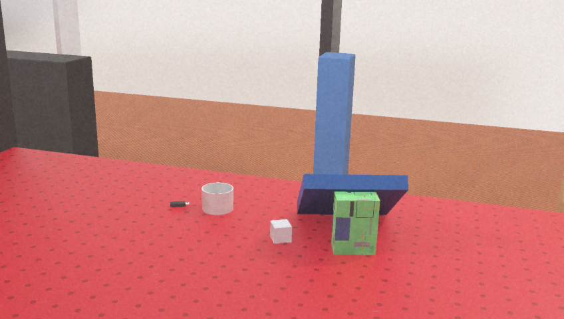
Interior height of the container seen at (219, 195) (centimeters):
3.1 centimetres
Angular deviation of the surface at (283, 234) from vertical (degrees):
0 deg
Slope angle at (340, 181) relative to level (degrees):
53 deg
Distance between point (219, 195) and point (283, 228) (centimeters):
14.9 centimetres
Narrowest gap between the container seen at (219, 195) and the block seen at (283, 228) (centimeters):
11.3 centimetres
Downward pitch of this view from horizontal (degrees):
18 deg
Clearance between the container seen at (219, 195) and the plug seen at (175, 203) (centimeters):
2.4 centimetres
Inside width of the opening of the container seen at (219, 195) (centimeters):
5.2 centimetres
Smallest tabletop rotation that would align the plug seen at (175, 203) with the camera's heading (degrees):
78 deg
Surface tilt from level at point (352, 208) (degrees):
90 deg
